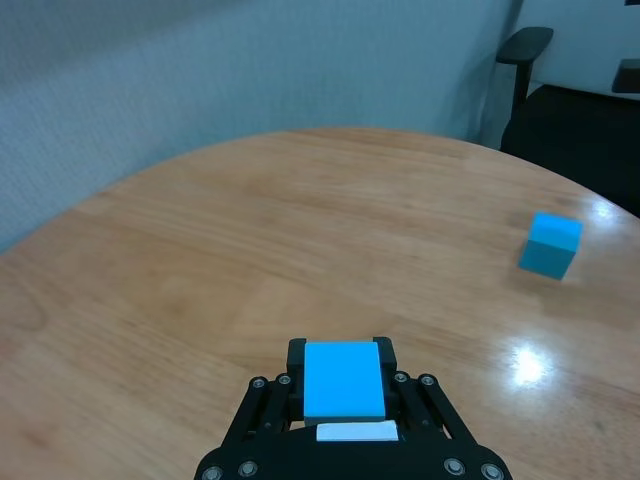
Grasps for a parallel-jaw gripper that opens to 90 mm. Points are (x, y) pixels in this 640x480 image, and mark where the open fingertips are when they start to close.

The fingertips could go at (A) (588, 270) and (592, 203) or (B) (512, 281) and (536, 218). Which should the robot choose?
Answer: B

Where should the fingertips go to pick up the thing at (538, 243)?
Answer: [[507, 242], [586, 264]]

